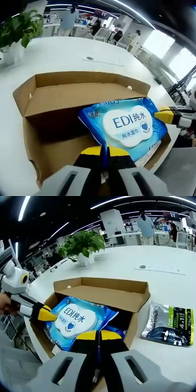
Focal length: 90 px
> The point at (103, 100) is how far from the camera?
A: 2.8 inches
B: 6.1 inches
B: 6.1 inches
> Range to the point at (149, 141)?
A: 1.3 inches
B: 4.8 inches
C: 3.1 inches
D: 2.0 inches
B: 4.8 inches
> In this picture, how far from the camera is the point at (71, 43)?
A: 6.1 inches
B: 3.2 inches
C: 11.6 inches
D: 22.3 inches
D: 22.3 inches
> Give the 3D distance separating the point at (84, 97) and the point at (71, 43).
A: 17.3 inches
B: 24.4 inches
B: 24.4 inches
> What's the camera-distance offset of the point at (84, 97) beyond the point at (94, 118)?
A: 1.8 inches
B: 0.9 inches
A: 1.8 inches
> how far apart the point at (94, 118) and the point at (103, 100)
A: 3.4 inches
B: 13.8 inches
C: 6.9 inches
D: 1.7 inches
D: 1.7 inches
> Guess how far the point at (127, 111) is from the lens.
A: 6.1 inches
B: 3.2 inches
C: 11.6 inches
A: 6.1 inches
